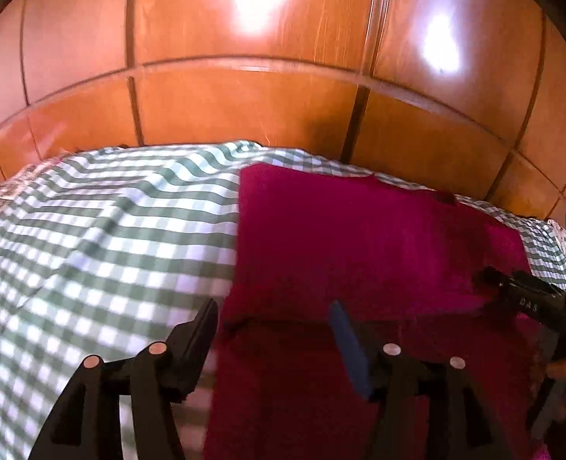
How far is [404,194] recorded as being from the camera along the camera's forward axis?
25.4 centimetres

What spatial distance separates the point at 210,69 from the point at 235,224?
286 mm

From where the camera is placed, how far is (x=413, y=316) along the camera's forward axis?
0.539 ft

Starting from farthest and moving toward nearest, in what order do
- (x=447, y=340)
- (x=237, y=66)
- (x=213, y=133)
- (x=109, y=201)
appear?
(x=213, y=133)
(x=237, y=66)
(x=109, y=201)
(x=447, y=340)

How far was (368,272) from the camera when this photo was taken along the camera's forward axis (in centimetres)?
18.8

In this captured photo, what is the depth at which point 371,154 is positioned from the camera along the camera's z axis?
40.8 cm

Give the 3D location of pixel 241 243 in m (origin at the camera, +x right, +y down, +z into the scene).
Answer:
(-0.034, 0.011, 0.195)

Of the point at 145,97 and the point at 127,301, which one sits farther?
the point at 145,97

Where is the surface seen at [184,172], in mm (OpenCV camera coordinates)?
(-123, -75, 279)

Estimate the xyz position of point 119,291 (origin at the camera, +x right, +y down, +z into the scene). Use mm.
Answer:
(-137, 49, 163)

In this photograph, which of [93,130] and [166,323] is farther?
[93,130]

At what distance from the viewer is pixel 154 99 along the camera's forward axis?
34.6 centimetres

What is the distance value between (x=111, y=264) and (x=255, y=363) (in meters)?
0.158

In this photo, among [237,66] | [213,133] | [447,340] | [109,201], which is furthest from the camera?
[213,133]

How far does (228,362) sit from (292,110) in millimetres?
372

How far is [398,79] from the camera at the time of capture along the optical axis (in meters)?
0.306

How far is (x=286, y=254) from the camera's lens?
0.627 ft

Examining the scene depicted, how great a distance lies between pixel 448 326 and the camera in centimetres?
16.0

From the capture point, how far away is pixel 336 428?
105mm

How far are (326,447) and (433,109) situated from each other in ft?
1.584

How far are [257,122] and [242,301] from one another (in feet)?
1.072

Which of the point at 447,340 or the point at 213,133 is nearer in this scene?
the point at 447,340

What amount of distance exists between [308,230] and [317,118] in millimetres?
254
